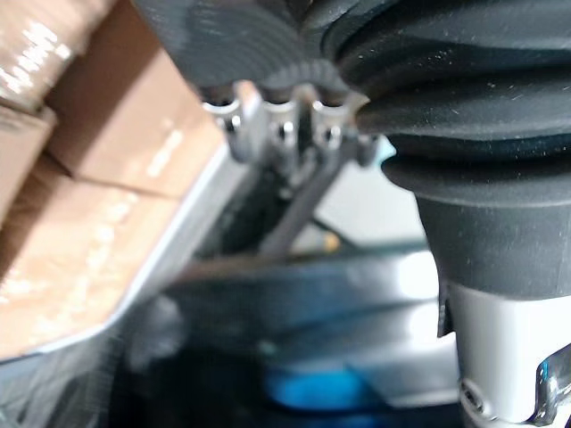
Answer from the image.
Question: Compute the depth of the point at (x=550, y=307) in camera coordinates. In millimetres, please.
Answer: ~64mm.

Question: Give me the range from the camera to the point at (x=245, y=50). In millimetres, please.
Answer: ~85mm.

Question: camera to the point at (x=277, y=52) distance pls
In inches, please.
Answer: ~3in.

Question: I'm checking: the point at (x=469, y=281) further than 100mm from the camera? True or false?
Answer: False.

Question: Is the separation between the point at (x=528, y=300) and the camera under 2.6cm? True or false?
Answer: False.

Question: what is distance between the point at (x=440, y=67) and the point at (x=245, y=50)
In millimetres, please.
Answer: ~58mm.

